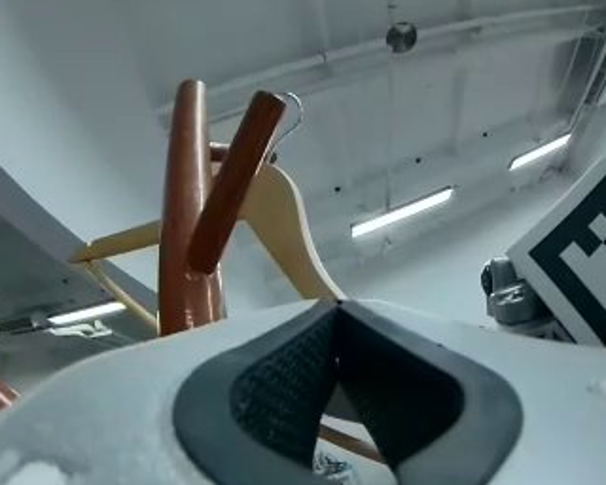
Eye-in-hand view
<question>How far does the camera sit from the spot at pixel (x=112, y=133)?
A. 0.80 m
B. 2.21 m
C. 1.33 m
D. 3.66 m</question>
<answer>C</answer>
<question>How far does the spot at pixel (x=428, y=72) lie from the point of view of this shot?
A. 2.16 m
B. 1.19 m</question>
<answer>A</answer>
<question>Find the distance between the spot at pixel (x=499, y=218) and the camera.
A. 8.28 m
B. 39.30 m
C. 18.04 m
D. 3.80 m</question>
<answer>D</answer>
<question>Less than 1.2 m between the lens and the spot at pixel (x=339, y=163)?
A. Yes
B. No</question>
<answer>B</answer>
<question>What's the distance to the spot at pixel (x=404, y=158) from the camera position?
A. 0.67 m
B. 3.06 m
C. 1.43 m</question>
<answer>B</answer>
